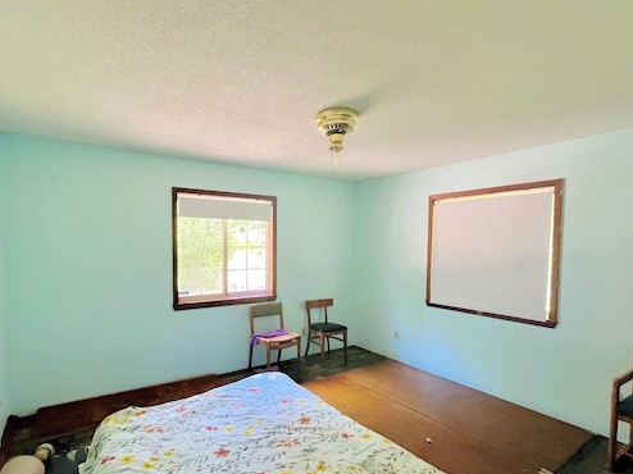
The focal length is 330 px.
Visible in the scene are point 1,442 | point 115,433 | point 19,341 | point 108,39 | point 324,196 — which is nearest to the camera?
point 108,39

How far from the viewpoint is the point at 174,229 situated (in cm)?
349

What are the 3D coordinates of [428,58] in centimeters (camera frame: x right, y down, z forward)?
(52, -85, 172)

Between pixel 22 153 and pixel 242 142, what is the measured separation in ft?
6.20

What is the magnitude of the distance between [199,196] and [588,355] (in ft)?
13.0

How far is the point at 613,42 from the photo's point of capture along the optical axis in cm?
164

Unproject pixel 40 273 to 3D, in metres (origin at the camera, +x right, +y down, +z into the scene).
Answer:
(-2.49, 0.33, 2.75)

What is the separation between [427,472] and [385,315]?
10.5ft

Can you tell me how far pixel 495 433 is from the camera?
2809mm

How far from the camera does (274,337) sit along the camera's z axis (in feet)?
12.5

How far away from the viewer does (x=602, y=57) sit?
176 cm

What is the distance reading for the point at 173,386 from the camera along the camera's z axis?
3271mm

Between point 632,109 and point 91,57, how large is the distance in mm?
3274

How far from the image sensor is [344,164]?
3.94 meters

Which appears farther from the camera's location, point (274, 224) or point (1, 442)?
point (274, 224)

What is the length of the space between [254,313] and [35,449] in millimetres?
2294

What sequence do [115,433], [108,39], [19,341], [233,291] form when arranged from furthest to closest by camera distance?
[233,291], [19,341], [115,433], [108,39]

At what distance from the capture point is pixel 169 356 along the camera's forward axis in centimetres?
340

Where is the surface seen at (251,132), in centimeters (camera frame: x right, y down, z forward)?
(-55, -84, 273)

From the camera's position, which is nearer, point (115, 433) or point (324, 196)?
point (115, 433)

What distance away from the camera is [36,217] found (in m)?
2.75

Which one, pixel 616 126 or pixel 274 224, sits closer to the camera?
pixel 616 126

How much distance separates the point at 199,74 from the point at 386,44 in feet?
3.11
